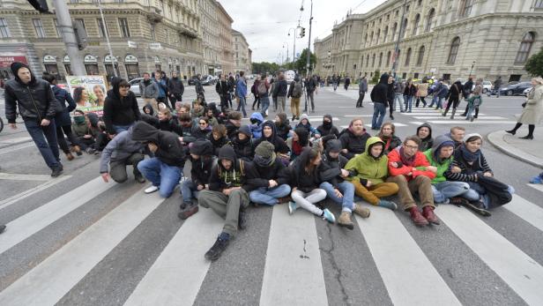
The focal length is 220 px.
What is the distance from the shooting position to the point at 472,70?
30234 millimetres

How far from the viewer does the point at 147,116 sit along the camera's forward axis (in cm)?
568

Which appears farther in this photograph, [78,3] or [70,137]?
[78,3]

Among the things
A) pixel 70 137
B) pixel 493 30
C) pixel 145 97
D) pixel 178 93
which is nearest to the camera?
pixel 70 137

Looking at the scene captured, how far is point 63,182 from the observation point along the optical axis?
4.40 meters

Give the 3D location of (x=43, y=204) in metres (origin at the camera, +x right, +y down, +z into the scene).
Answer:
(-3.77, 0.85, 3.64)

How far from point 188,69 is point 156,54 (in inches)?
467

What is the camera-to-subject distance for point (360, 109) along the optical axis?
13352 millimetres

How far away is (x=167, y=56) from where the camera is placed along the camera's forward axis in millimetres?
36062

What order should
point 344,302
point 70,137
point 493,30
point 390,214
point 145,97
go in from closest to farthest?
point 344,302, point 390,214, point 70,137, point 145,97, point 493,30

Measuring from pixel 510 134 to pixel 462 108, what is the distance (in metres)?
7.80

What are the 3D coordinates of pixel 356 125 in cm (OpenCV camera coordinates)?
(176, -57, 455)

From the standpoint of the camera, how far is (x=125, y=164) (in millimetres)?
4434

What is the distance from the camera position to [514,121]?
10.3m

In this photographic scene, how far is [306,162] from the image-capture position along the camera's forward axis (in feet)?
11.4

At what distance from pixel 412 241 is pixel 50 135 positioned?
23.0ft

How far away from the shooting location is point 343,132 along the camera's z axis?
5.05 metres

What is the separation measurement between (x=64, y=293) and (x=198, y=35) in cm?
5695

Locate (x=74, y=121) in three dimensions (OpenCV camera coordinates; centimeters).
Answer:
(-563, -91, 629)

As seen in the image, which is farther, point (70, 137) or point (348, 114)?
point (348, 114)

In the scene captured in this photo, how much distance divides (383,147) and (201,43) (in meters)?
58.4

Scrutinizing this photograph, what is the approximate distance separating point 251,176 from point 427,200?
2.65m

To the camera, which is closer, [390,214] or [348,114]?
[390,214]
